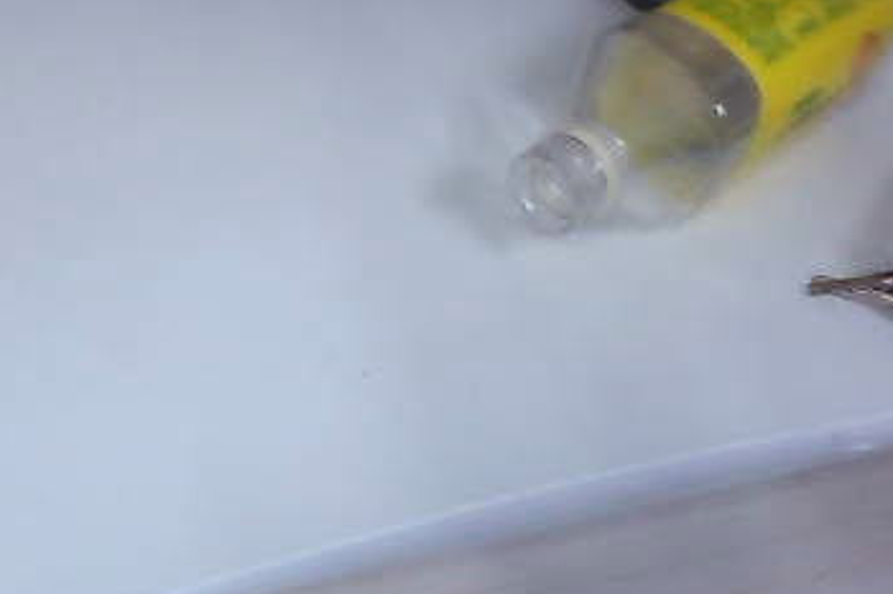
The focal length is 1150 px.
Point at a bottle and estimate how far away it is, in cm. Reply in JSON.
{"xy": [702, 80], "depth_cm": 36.3}
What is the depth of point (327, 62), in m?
0.424
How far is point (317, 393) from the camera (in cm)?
34.5
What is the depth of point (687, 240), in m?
0.397
